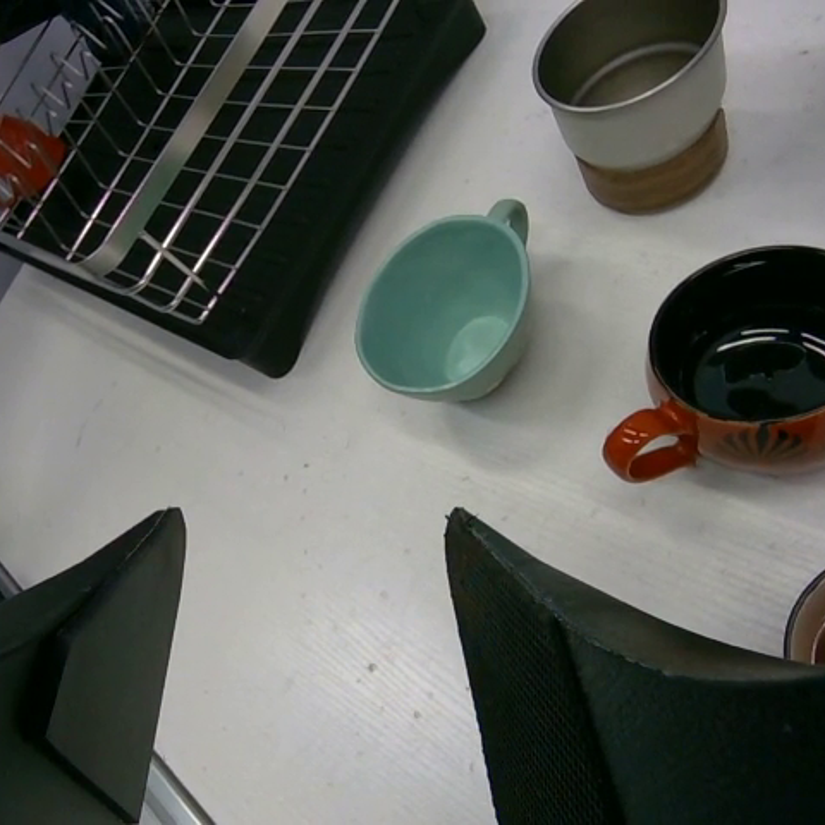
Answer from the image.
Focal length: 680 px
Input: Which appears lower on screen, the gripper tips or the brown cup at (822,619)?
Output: the brown cup at (822,619)
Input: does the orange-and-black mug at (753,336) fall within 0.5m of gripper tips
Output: yep
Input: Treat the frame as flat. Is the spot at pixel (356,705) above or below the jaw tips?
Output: below
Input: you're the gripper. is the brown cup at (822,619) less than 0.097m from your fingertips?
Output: nope
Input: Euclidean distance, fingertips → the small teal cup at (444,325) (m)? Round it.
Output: 0.24
